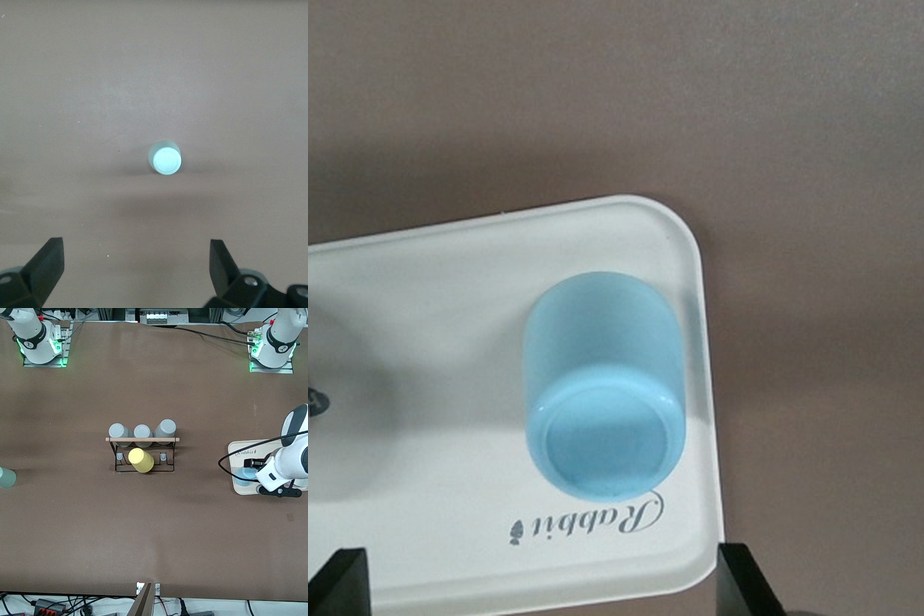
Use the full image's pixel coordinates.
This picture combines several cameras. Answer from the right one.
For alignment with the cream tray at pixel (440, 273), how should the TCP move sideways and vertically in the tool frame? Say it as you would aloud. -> Left: six centimetres / up: eight centimetres.
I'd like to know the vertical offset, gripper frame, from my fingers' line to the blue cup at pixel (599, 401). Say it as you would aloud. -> Up: four centimetres.
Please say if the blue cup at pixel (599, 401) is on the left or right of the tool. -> Right.
